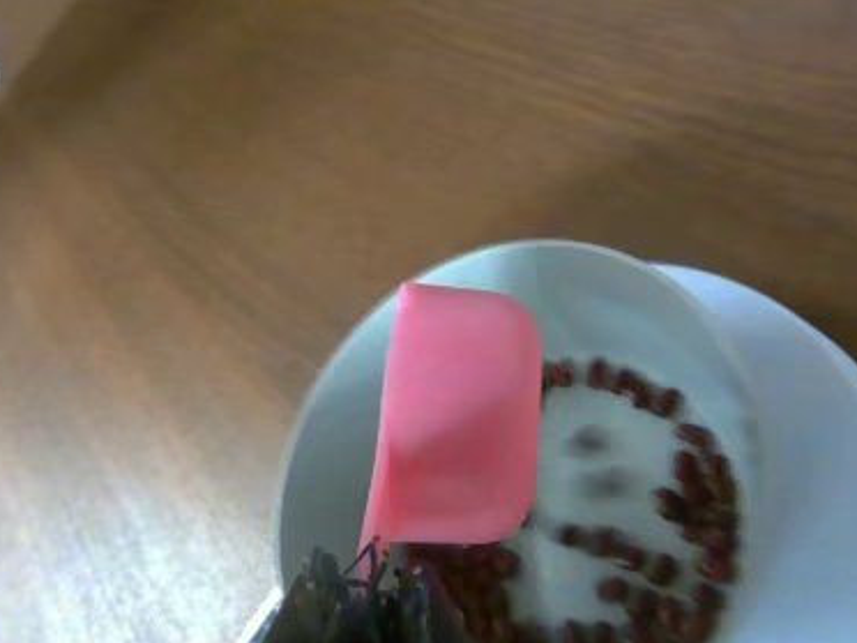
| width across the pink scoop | 0.9 inches |
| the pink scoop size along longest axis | 1.4 inches |
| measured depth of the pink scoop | 4.0 inches |
